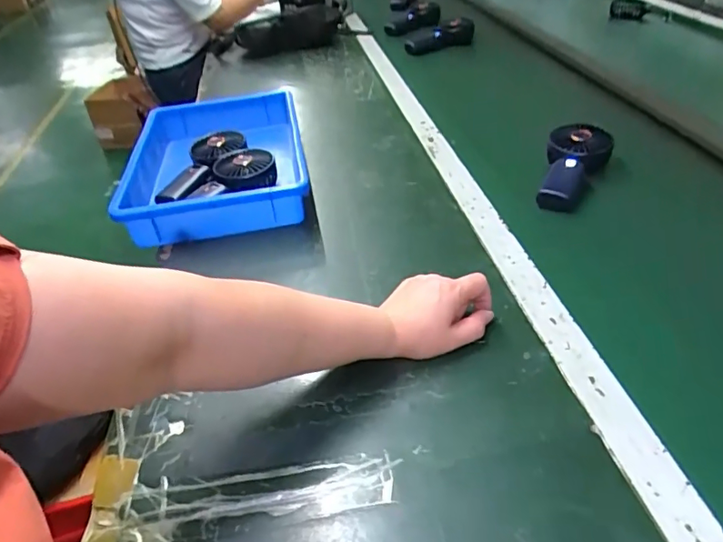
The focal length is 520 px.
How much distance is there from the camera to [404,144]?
33.12 inches

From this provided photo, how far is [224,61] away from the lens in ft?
4.856

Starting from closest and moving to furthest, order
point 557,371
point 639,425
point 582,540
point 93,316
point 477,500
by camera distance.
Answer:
point 93,316 → point 582,540 → point 477,500 → point 639,425 → point 557,371

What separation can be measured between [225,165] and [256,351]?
45.4cm

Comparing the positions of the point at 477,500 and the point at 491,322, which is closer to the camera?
the point at 477,500

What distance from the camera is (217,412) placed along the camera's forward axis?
45.9cm

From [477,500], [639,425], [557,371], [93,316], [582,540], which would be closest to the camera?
[93,316]

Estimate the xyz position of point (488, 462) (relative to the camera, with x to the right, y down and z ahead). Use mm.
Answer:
(97, 146, 393)

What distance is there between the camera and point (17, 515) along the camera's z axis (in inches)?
8.71

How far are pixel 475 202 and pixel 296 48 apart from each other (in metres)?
0.962

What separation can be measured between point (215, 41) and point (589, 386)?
1.547 m

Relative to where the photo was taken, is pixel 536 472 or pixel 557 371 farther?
pixel 557 371

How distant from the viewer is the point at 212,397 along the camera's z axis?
47.0 cm

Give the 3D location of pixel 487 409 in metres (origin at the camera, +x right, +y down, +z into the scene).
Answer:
(0.106, 0.118, 0.438)

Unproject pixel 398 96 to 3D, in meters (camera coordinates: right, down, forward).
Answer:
(0.080, -0.373, 1.107)

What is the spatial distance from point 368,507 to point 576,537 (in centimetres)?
14.0

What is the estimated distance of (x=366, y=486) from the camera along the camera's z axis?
388 millimetres

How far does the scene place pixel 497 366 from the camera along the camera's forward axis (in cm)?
47.0

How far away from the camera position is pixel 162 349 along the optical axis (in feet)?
1.027

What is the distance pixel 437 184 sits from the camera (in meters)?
0.735

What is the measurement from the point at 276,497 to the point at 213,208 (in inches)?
15.00

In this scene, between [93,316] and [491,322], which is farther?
[491,322]

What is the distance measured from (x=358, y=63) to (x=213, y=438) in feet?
3.500
